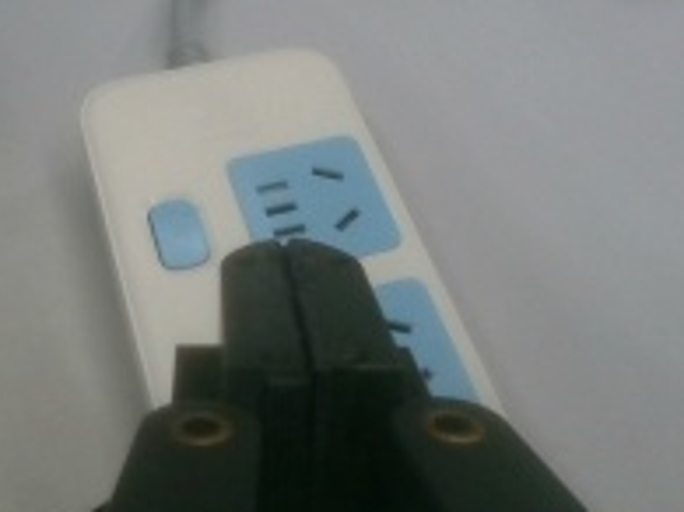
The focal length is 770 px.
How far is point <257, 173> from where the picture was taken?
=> Point <257, 173> is at a depth of 7.3 in.
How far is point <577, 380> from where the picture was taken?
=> Point <577, 380> is at a depth of 8.2 in.
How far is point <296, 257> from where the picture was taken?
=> Point <296, 257> is at a depth of 4.6 in.
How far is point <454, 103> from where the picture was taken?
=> Point <454, 103> is at a depth of 9.8 in.
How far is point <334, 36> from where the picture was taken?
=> Point <334, 36> is at a depth of 10.1 in.
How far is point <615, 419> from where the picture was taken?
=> Point <615, 419> is at a depth of 8.1 in.
